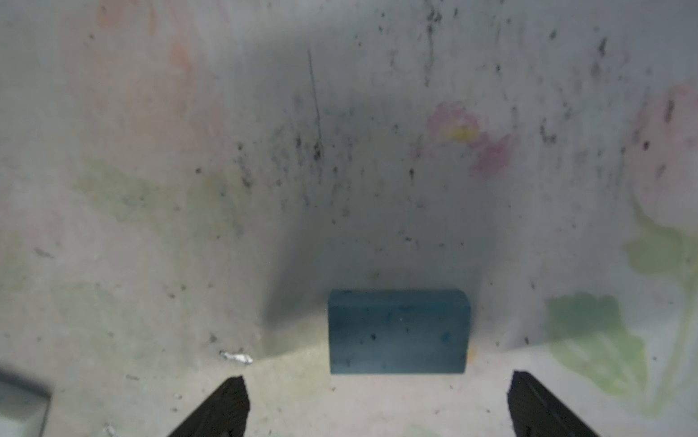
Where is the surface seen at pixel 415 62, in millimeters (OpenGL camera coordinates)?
(19, 41, -83)

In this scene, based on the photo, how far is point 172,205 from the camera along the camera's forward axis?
9.8 cm

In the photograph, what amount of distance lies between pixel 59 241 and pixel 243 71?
0.079 m

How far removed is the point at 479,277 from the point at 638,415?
0.083 meters

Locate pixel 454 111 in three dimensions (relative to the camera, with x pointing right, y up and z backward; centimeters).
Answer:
(3.1, 2.9, -8.5)

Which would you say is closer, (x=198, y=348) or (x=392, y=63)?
(x=392, y=63)

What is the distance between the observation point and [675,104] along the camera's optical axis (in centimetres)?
8.0

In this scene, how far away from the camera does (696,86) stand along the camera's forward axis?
79mm

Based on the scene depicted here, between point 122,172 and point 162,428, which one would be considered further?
point 162,428

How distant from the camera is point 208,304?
0.106 m

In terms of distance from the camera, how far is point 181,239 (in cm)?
10.1

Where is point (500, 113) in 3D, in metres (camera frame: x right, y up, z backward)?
(0.044, 0.028, -0.085)

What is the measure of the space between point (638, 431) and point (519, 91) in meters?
0.129

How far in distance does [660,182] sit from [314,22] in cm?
11.2

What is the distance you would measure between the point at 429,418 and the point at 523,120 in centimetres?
10.2

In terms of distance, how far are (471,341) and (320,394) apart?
57mm

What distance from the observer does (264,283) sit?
0.337 ft

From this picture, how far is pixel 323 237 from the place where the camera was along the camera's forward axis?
0.097m

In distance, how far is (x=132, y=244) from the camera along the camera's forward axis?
10.2 centimetres

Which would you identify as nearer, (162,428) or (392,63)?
(392,63)

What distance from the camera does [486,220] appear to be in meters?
0.093
